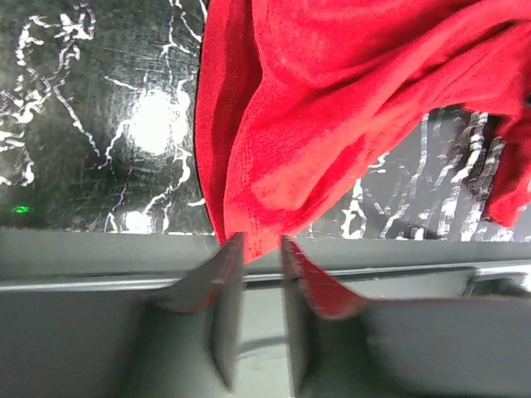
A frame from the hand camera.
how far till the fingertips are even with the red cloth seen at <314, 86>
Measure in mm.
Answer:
113 mm
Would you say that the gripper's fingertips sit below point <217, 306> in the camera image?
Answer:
no
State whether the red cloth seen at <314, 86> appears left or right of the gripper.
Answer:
right
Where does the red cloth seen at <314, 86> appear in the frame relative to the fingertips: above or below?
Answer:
above
